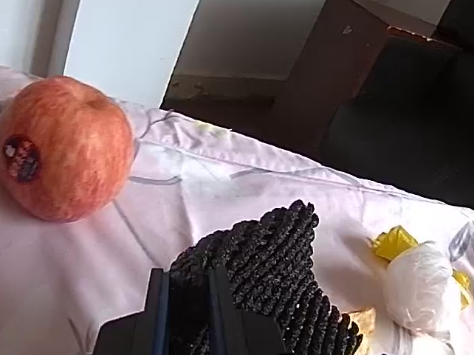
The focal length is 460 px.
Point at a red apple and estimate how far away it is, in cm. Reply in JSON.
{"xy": [64, 142], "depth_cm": 22.5}
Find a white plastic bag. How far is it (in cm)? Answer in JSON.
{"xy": [421, 291], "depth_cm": 26.7}
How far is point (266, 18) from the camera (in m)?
1.411
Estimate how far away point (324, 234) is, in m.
0.338
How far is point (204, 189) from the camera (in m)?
0.332
